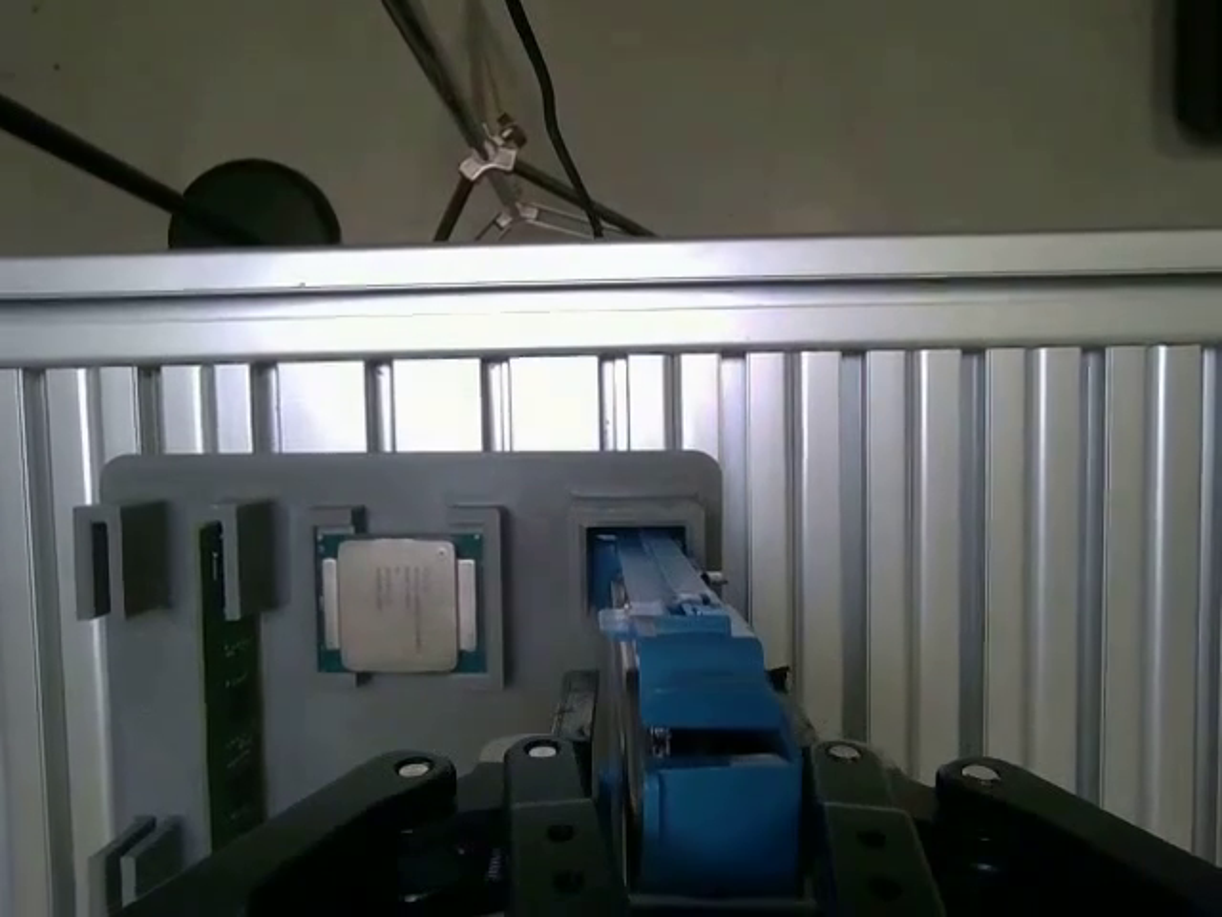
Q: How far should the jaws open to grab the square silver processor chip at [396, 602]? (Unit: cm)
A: 3.7
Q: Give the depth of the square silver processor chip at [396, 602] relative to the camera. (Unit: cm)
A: 23.5
